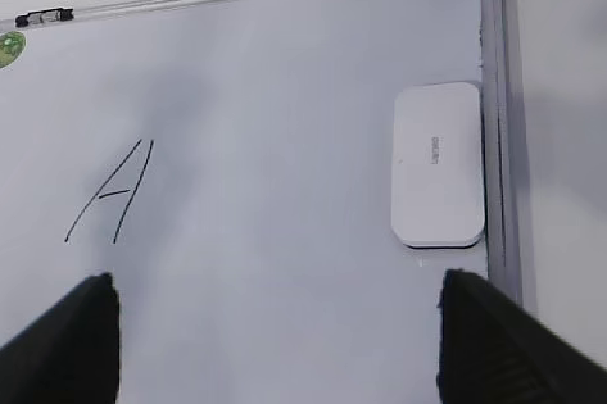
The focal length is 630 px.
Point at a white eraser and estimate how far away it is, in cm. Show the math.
Pixel: (438, 189)
Edge pixels: (393, 164), (481, 164)
Span in the image = 481 - 393 = 88 px
True span ≈ 6.3 cm
Distance from the camera = focal length × true span / span in the image = 630 × 6.3 / 88 = 45.1 cm
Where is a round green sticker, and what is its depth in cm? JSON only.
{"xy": [4, 50], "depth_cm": 72.2}
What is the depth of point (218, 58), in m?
0.610
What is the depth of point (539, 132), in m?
0.473
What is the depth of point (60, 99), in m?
0.654
